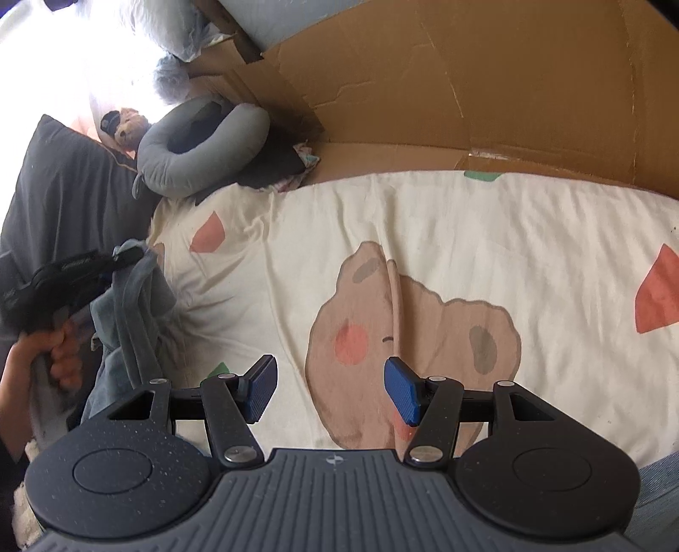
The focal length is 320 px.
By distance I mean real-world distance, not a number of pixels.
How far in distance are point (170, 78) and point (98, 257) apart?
1.556 ft

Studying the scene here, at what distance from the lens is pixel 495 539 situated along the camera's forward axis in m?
0.033

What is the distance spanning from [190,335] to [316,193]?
269 millimetres

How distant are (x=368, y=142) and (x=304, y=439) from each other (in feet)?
1.463

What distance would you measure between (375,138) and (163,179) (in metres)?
0.380

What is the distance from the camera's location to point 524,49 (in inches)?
7.16

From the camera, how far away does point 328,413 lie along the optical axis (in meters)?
0.248

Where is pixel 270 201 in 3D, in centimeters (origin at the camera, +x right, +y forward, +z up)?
(-10.3, 47.0, 13.7)

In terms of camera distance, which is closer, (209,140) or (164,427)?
(164,427)

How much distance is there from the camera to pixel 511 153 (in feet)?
0.985

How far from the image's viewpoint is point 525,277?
0.218 meters

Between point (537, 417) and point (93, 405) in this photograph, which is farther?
point (93, 405)

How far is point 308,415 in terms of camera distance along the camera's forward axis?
25.6 cm

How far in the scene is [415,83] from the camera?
1.035 feet

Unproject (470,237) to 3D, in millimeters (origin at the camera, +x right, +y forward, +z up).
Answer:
(120, 265, 46)

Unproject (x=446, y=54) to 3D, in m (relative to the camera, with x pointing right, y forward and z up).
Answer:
(0.114, 0.250, 0.246)

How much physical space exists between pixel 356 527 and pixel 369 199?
1.162ft

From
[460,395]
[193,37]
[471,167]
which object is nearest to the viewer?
[460,395]

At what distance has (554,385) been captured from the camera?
0.167 meters

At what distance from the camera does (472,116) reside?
30.2cm

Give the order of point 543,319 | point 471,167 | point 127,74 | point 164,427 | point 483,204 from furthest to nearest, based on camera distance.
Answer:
point 127,74, point 471,167, point 483,204, point 543,319, point 164,427

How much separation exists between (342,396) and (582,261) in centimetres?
22.7
